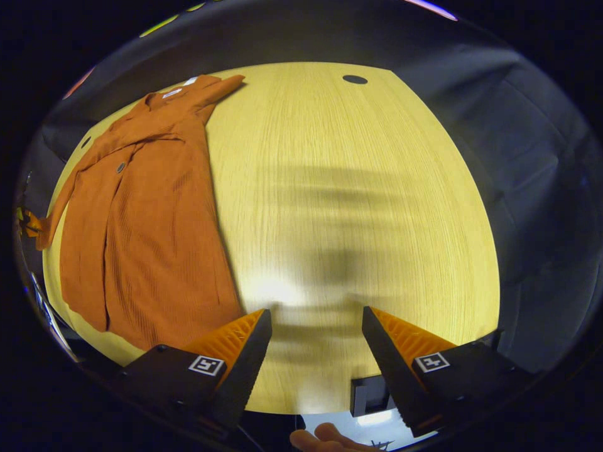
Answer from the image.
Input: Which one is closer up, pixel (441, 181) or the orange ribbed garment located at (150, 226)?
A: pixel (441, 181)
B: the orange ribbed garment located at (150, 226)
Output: B: the orange ribbed garment located at (150, 226)
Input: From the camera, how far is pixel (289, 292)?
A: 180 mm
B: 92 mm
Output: A: 180 mm
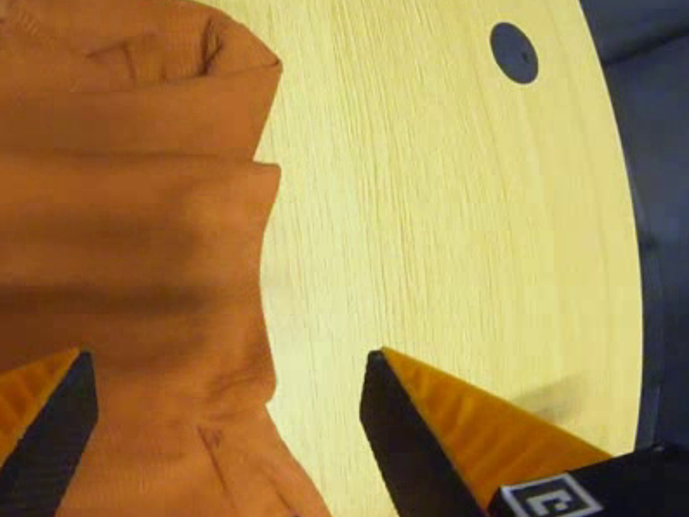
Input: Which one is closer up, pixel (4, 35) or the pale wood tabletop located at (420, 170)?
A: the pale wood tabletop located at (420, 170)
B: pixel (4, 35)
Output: B: pixel (4, 35)
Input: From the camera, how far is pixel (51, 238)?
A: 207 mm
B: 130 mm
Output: A: 207 mm
